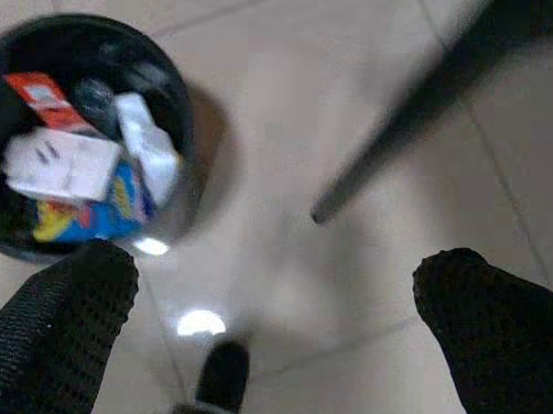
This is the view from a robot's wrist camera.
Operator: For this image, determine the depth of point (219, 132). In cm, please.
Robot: Estimated at 64.7 cm.
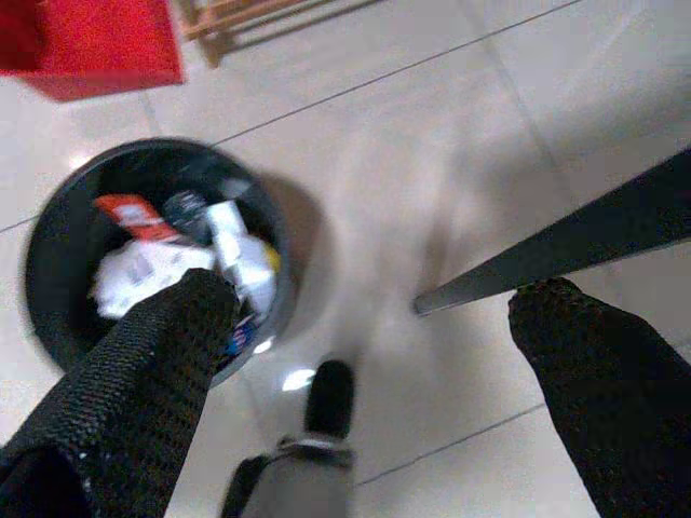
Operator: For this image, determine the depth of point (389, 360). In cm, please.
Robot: Estimated at 60.6 cm.
